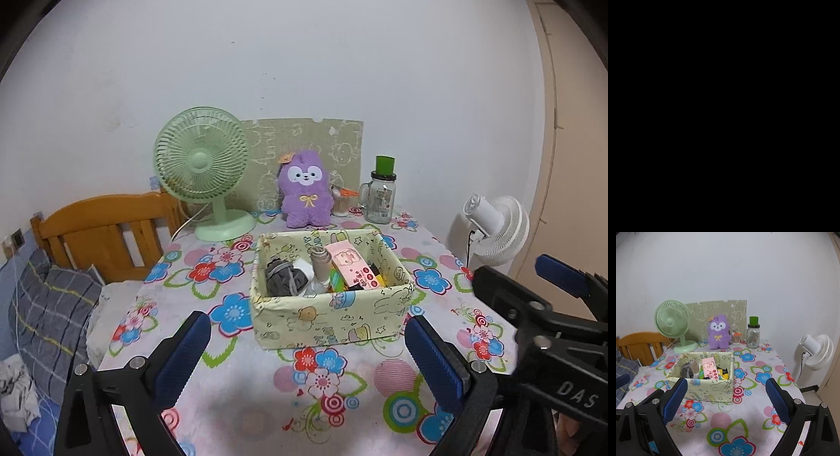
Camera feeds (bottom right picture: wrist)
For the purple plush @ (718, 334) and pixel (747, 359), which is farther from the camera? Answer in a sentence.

When the purple plush @ (718, 334) and pixel (747, 359) are compared by camera distance, the farther is the purple plush @ (718, 334).

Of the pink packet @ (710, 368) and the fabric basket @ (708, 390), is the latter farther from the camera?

No

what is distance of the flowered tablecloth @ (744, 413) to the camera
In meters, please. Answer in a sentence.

In this image, the depth of the flowered tablecloth @ (744, 413) is roughly 0.255 meters.

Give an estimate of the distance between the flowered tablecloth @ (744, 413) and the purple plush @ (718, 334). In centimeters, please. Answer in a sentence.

The distance from the flowered tablecloth @ (744, 413) to the purple plush @ (718, 334) is 46.2 centimeters.

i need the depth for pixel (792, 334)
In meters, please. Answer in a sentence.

Pixel (792, 334) sits 0.730 meters from the camera.

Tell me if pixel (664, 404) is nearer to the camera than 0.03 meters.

No

